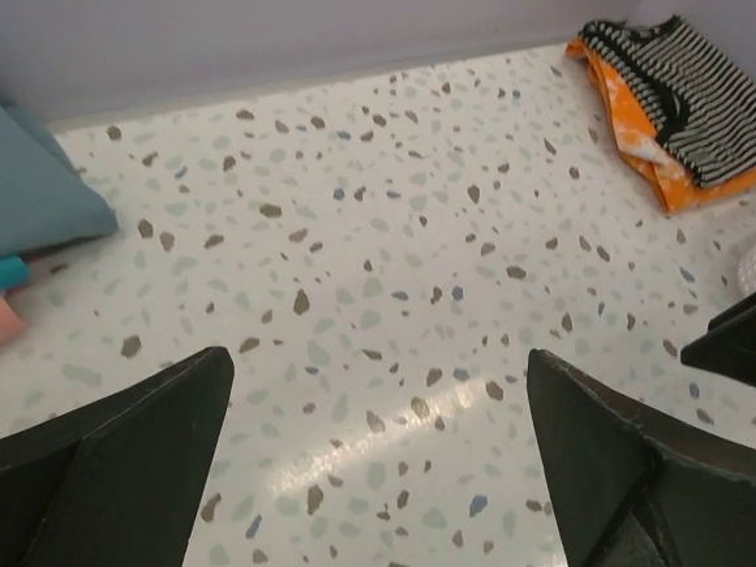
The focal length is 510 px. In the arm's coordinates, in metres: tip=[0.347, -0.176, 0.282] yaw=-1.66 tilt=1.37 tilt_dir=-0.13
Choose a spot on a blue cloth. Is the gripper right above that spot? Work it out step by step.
Blue cloth: at (4, 273)
Spot straight below the gripper: (323, 488)
Gap right in the image ~ -0.232 m
Gap up in the image ~ 0.123 m
Image right, in the arm's axes = (cos(yaw), sin(yaw)) = (cos(-1.66), sin(-1.66)) = (-0.089, -0.996)
Image up, in the arm's axes = (-sin(yaw), cos(yaw)) = (0.996, -0.089)
Move = gap right * image right + gap up * image up = -0.232 * (-0.089, -0.996) + 0.123 * (0.996, -0.089) = (0.143, 0.220) m
New position = tip + move = (0.347, -0.176) + (0.143, 0.220) = (0.490, 0.044) m
Length of the move = sqrt(0.143**2 + 0.220**2) = 0.262 m
Lined up (within 0.02 m)? 0.262 >= 0.02, so no
